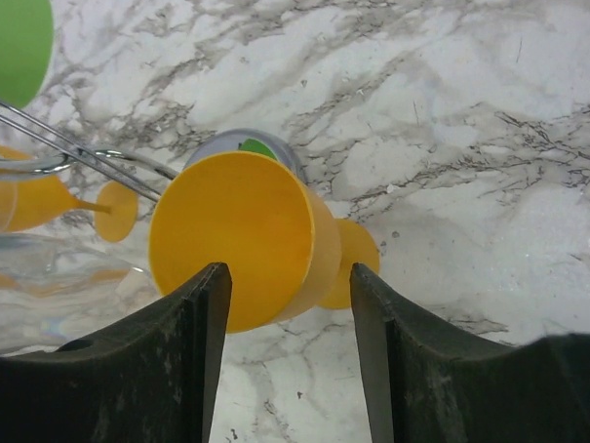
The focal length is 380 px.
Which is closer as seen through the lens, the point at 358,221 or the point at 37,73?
the point at 37,73

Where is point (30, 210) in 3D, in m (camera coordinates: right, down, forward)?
(-0.237, -0.010, 0.344)

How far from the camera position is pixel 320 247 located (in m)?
0.169

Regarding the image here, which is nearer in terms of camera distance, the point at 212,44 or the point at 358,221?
the point at 358,221

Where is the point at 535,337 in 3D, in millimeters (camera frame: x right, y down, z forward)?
(160, 77, 248)

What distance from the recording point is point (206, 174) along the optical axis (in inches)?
7.35

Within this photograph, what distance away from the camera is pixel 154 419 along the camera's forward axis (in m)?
0.074

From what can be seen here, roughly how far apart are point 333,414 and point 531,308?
0.169 meters

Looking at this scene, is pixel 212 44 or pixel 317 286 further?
pixel 212 44

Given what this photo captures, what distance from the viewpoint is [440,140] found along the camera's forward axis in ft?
0.962

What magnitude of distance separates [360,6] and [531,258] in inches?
10.07

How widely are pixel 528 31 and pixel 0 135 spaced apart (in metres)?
0.713

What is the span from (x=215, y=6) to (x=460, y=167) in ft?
1.061

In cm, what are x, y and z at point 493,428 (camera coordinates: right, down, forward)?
(2.2, 2.3, 4.1)

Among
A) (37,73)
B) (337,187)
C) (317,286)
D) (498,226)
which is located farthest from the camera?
(337,187)

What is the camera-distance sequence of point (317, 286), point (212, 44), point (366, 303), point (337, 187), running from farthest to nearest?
1. point (212, 44)
2. point (337, 187)
3. point (317, 286)
4. point (366, 303)

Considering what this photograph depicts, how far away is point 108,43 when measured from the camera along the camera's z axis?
504 mm

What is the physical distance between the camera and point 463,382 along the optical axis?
4.5cm

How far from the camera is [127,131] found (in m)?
0.464

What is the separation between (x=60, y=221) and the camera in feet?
1.645

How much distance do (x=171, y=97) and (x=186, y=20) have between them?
0.092 metres

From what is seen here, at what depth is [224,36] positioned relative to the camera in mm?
411

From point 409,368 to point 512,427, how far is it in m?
0.024
